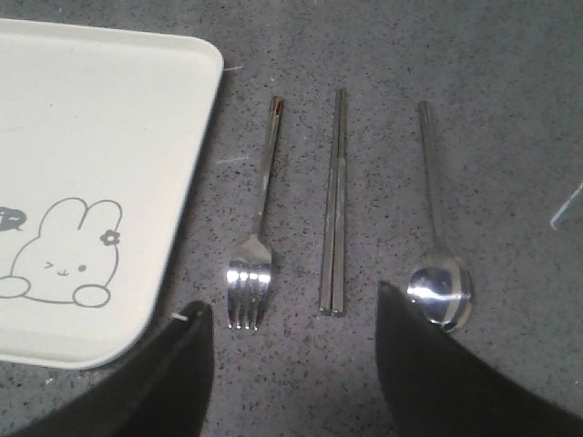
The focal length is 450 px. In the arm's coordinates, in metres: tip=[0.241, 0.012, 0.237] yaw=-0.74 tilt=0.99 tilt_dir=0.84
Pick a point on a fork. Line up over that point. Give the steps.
Fork: at (250, 264)
Spot straight below the gripper: (303, 429)
Offset right in the picture ≈ -0.029 m
Offset up in the picture ≈ 0.088 m
Picture right, in the arm's axes = (cos(yaw), sin(yaw)) = (cos(-0.74), sin(-0.74)) = (0.738, -0.674)
Picture up, in the arm's axes = (-sin(yaw), cos(yaw)) = (0.674, 0.738)
Move = offset right · picture right + offset up · picture up = -0.029 · (0.738, -0.674) + 0.088 · (0.674, 0.738) = (0.038, 0.084) m
Target = tip + move = (0.241, 0.012) + (0.038, 0.084) = (0.279, 0.096) m
Distance to move = √(0.038² + 0.084²) = 0.092 m
Lined up to begin with (within 0.02 m)? 0.092 ≥ 0.02, so no
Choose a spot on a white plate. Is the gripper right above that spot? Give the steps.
White plate: at (106, 108)
Spot straight below the gripper: (303, 429)
Offset right in the picture ≈ -0.140 m
Offset up in the picture ≈ 0.217 m
Picture right, in the arm's axes = (cos(yaw), sin(yaw)) = (cos(-0.74), sin(-0.74)) = (0.738, -0.674)
Picture up, in the arm's axes = (-sin(yaw), cos(yaw)) = (0.674, 0.738)
Move = offset right · picture right + offset up · picture up = -0.140 · (0.738, -0.674) + 0.217 · (0.674, 0.738) = (0.043, 0.255) m
Target = tip + move = (0.241, 0.012) + (0.043, 0.255) = (0.284, 0.267) m
Distance to move = √(0.043² + 0.255²) = 0.259 m
Lined up (within 0.02 m)? 0.259 ≥ 0.02, so no
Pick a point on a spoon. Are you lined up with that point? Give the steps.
Spoon: at (440, 286)
Spot straight below the gripper: (303, 429)
Offset right in the picture ≈ 0.083 m
Offset up in the picture ≈ 0.076 m
Picture right, in the arm's axes = (cos(yaw), sin(yaw)) = (cos(-0.74), sin(-0.74)) = (0.738, -0.674)
Picture up, in the arm's axes = (-sin(yaw), cos(yaw)) = (0.674, 0.738)
Move = offset right · picture right + offset up · picture up = 0.083 · (0.738, -0.674) + 0.076 · (0.674, 0.738) = (0.112, 0.000) m
Target = tip + move = (0.241, 0.012) + (0.112, 0.000) = (0.353, 0.012) m
Distance to move = √(0.112² + 0.000²) = 0.112 m
Lined up (within 0.02 m)? 0.112 ≥ 0.02, so no
